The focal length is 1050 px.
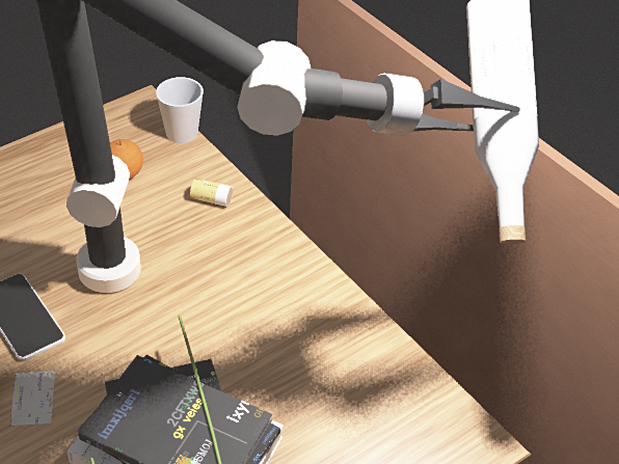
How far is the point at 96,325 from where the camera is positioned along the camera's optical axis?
1.50 meters

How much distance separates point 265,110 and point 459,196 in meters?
0.79

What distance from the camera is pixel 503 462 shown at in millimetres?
1370

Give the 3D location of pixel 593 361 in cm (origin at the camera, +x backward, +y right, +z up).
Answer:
(-175.3, 46.4, -21.3)

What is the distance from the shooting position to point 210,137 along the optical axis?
2752 mm

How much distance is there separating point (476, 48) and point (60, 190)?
739mm

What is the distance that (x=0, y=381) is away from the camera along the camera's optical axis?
142.0 centimetres

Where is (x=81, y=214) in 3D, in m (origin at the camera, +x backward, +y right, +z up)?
(-1.432, -0.313, 0.024)

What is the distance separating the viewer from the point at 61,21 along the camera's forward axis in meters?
1.22

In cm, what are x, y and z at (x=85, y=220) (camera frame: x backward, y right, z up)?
(-144.0, -30.9, 1.6)

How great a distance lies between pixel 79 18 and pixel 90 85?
9.8 cm

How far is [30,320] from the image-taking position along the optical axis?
148.7cm

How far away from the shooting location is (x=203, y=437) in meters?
1.30

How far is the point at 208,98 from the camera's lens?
2.87m

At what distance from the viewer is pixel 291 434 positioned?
4.541 ft
